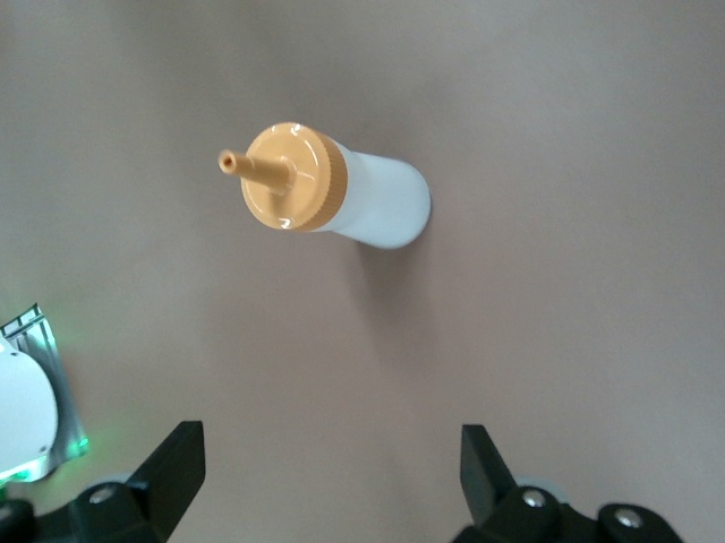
Should the hand be moved left or right to match up with the orange cap?
1: right
2: left
2: left
Along the tool's pointing axis, how far past the tip is the orange cap?
1: 9 cm
2: 6 cm
2: 6 cm
To aim the TCP right at the orange cap, is that up or down in the image?
1: up
2: down
1: up
